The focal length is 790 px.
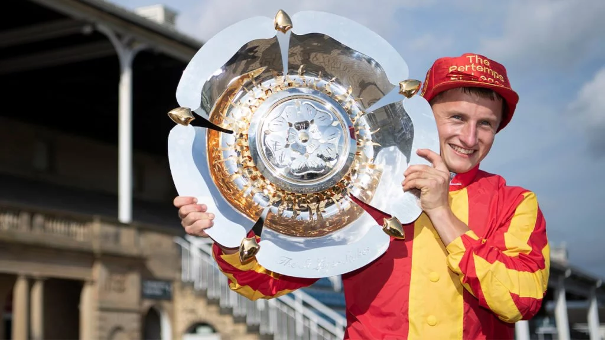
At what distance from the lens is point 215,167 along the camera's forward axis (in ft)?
8.11

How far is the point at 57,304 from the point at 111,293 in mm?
2155

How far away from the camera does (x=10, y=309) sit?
15266mm

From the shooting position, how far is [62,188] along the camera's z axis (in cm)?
2044

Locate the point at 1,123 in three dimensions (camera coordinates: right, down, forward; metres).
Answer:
(-7.39, -1.15, 19.52)

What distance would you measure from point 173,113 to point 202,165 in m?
0.18

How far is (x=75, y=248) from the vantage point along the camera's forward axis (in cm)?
1327

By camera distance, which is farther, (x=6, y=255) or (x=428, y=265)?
(x=6, y=255)

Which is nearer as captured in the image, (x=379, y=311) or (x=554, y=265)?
(x=379, y=311)

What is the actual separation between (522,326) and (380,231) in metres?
20.1

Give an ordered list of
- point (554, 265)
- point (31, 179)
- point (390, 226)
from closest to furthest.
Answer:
1. point (390, 226)
2. point (31, 179)
3. point (554, 265)

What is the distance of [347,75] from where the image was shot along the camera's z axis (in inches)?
100

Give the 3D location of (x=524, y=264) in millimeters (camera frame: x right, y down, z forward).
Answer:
(635, 271, 2275)

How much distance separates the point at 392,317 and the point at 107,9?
41.1ft

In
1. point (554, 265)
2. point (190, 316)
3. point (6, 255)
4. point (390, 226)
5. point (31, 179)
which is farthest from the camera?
point (554, 265)

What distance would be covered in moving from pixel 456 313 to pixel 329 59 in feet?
2.88

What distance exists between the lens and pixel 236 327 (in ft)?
45.8

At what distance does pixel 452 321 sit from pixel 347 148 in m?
0.62

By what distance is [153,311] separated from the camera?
658 inches

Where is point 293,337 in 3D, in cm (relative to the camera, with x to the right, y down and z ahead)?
(-15, 283, 1338)

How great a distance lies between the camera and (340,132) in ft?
8.17

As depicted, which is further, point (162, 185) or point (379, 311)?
point (162, 185)

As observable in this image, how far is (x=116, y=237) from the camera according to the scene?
1415 cm
